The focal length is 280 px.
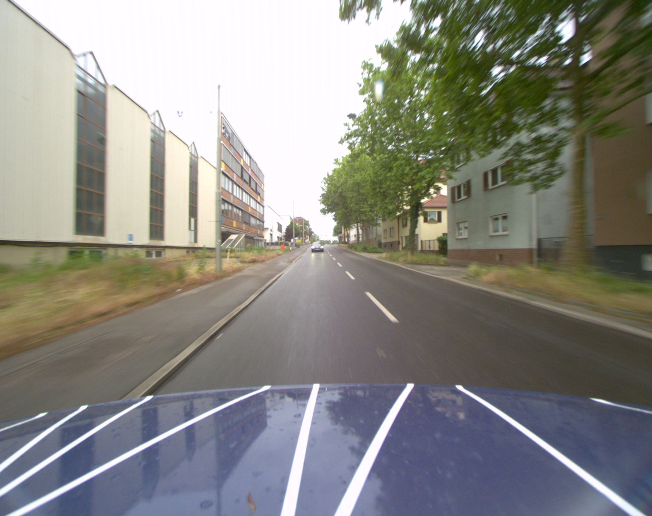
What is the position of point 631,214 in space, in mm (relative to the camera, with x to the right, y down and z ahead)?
(11153, -1621, 10517)

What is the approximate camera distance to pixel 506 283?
8065mm

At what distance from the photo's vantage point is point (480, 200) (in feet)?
66.6

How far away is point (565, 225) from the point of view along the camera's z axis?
15717 millimetres

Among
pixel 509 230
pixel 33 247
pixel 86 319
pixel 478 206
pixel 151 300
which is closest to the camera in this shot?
pixel 86 319

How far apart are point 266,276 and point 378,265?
8.42 metres

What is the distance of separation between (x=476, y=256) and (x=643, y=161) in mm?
11437

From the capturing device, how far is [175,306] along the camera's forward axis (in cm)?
701

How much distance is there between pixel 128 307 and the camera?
621cm

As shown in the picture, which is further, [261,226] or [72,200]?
[261,226]

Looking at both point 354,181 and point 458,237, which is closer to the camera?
point 458,237

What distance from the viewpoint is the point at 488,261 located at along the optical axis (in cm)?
1957

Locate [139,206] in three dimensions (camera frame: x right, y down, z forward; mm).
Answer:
(-12056, -3328, 17347)

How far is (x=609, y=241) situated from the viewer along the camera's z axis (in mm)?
11414

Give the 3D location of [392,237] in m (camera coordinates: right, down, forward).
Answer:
(10.39, -3.34, 44.45)

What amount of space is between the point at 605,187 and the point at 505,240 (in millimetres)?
6593

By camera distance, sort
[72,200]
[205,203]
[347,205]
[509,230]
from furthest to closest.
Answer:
[347,205]
[205,203]
[509,230]
[72,200]

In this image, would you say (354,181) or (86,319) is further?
(354,181)

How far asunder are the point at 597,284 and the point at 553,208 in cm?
1154

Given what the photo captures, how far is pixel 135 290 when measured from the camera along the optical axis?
699cm

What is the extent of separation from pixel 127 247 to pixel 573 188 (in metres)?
20.6

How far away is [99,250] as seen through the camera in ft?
47.7

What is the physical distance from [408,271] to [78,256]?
16.4m
